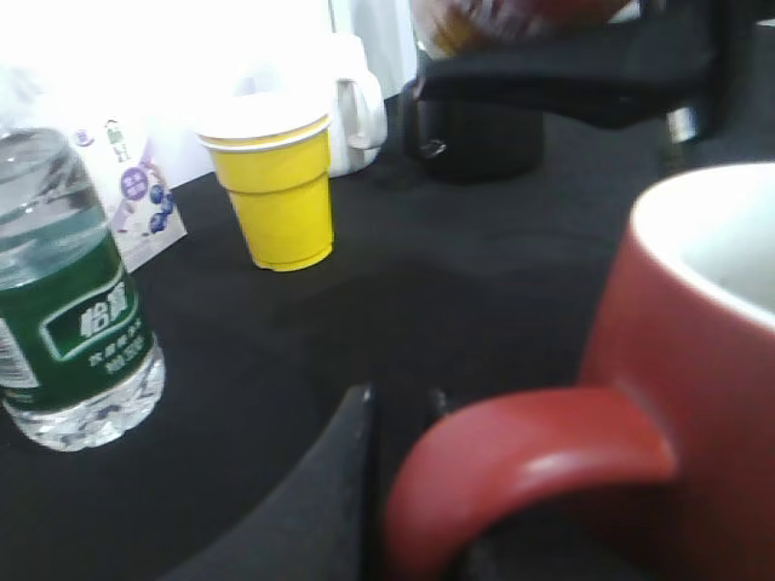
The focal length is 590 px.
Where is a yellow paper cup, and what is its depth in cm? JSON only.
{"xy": [268, 142], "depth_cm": 28.8}
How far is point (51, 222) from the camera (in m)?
0.194
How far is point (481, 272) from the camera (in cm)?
30.6
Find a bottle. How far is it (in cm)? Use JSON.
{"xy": [81, 362], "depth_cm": 21.2}
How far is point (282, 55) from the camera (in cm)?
41.5
